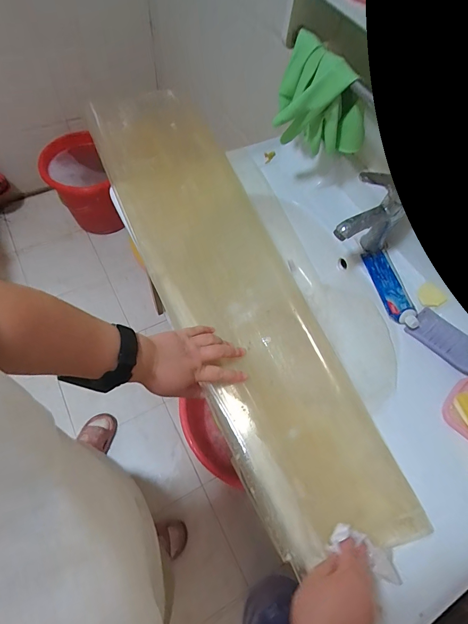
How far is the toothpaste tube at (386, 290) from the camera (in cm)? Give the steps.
Edge pixels: (371, 253), (412, 329)
True size: about 15.5 cm
Size in pixels = sqrt((412 - 371)^2 + (329 - 253)^2) = 86 px
Focal length: about 350 px
Distance = focal length * true size / size in pixels = 350 * 15.5 / 86 = 63.1 cm
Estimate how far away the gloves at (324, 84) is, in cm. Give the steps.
Edge pixels: (313, 33), (313, 155)
True size: about 21.4 cm
Size in pixels = 155 - 33 = 122 px
Distance = focal length * true size / size in pixels = 350 * 21.4 / 122 = 61.4 cm
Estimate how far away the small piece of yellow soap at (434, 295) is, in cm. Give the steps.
Edge pixels: (417, 295), (446, 296)
True size: about 5.2 cm
Size in pixels = sqrt((446 - 417)^2 + (296 - 295)^2) = 29 px
Distance = focal length * true size / size in pixels = 350 * 5.2 / 29 = 62.8 cm
